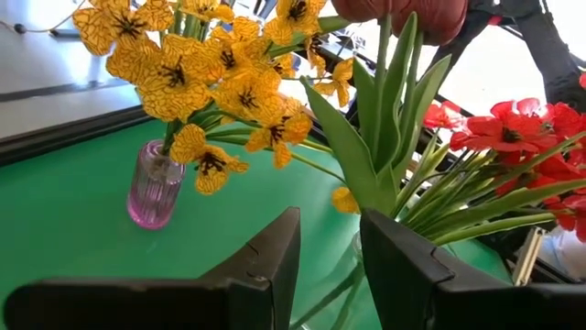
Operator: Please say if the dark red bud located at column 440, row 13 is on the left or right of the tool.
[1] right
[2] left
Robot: [1]
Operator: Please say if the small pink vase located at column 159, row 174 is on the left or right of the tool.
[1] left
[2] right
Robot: [1]
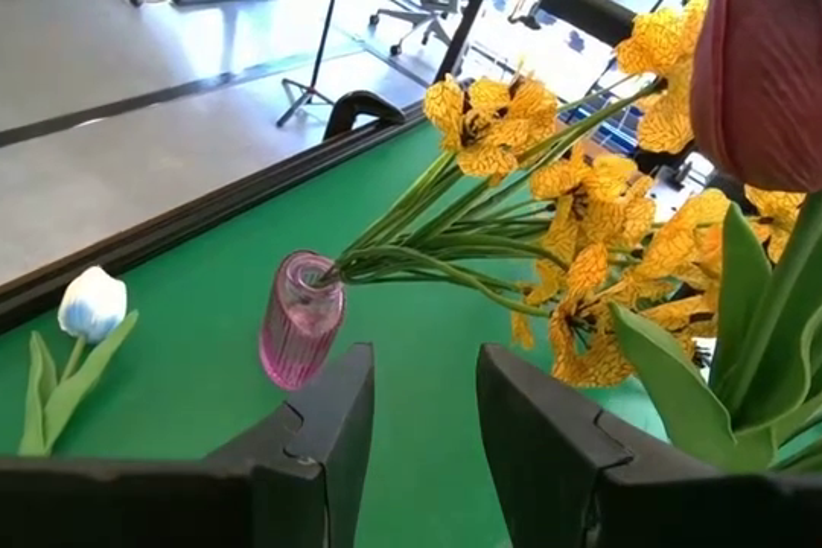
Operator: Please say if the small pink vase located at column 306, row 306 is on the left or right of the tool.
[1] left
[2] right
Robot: [1]
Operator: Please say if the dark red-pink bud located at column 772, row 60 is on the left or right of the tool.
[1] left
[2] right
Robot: [2]
